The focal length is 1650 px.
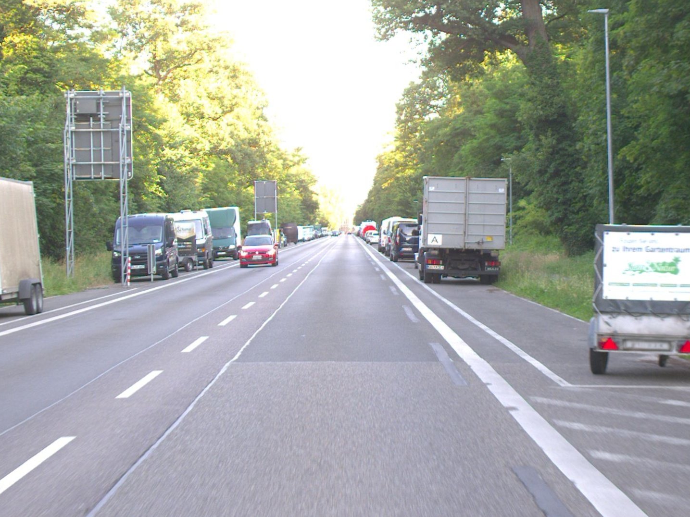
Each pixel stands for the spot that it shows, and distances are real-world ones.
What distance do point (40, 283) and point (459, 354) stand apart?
49.5 feet

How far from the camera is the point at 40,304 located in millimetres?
34011

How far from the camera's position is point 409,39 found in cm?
7052

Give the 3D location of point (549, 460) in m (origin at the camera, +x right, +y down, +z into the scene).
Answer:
(1.42, 1.39, 11.40)

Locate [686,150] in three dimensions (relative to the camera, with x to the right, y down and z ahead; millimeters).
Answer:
(9087, -2851, 43719)

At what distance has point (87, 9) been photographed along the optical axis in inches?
3091

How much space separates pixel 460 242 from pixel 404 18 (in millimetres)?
22684

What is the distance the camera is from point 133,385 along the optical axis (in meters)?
16.8

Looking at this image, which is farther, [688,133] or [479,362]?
[688,133]

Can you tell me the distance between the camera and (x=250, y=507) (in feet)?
31.4

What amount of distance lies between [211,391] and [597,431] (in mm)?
4371

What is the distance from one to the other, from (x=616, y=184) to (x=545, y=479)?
4791 cm

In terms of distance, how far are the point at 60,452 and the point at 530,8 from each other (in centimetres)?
6114

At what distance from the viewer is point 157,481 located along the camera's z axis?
10.4 m

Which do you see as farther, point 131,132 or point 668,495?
point 131,132

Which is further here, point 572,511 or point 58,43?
point 58,43

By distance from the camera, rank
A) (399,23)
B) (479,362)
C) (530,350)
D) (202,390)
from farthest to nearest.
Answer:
(399,23) → (530,350) → (479,362) → (202,390)

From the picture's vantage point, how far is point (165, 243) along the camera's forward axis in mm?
56812

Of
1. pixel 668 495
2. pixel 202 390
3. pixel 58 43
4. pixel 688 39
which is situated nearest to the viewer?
pixel 668 495

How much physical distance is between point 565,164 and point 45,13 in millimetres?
26706

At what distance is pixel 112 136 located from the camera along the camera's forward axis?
179 feet

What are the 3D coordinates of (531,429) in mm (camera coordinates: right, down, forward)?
(1493, 1360, 13175)

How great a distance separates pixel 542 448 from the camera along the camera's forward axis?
1204 centimetres
